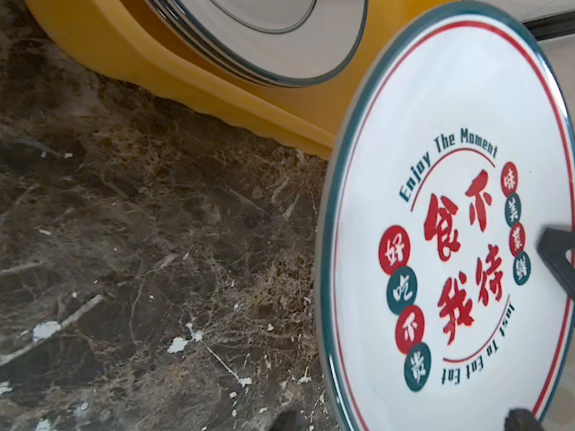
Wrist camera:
- please estimate depth for the point at <127, 345>
Answer in a sentence.
- The z-distance from the camera to the point at <127, 345> is 24.2cm.
- What's the distance to the point at <243, 279> from the camera position? Answer in a sentence.
- In camera coordinates, the point at <243, 279> has a depth of 29.5cm.
- depth of the point at <554, 236>
Answer in a sentence.
- The point at <554, 236> is at a depth of 22.4cm.
- So is the point at <402, 174> further from the camera than 30cm, would you say? Answer yes or no.
- No.
